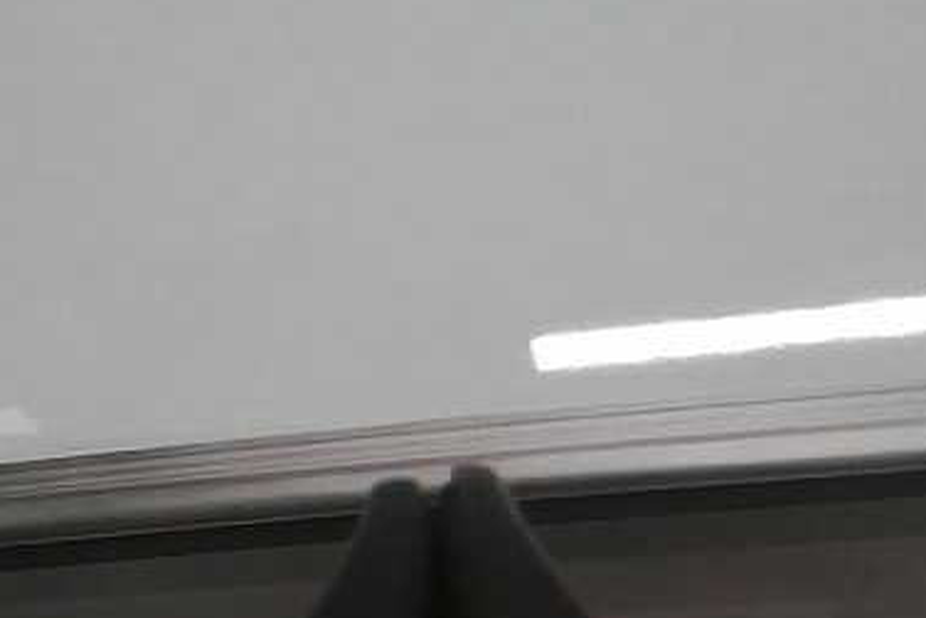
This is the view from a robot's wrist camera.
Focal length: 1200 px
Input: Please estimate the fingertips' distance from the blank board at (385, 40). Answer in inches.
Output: 8.7 inches, roughly.
